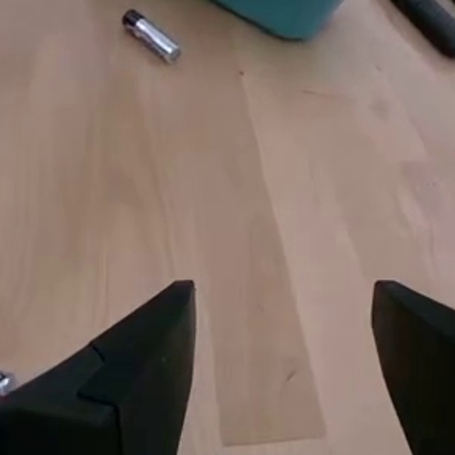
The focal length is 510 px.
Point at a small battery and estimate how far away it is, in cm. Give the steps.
Location: (138, 24)
Edge pixels: (124, 14), (177, 56)
Size in pixels = √((177 − 124)² + (56 − 14)²) = 68 px
True size ≈ 4.9 cm
Distance = focal length × true size / size in pixels = 510 × 4.9 / 68 = 36.8 cm
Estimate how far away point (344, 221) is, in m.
0.308
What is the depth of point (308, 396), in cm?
23.0
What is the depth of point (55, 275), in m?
0.229
